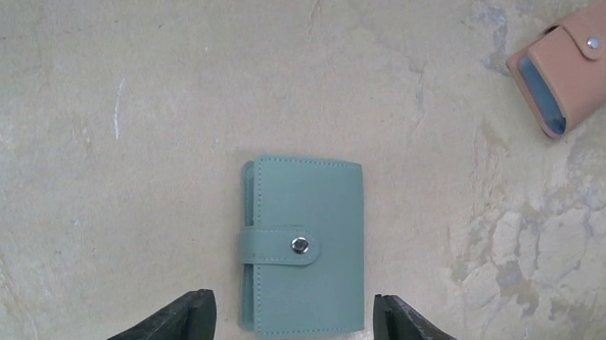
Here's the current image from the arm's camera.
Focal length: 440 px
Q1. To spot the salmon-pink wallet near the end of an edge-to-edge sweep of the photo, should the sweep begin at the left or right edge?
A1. left

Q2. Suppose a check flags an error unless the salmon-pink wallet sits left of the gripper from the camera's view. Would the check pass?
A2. no

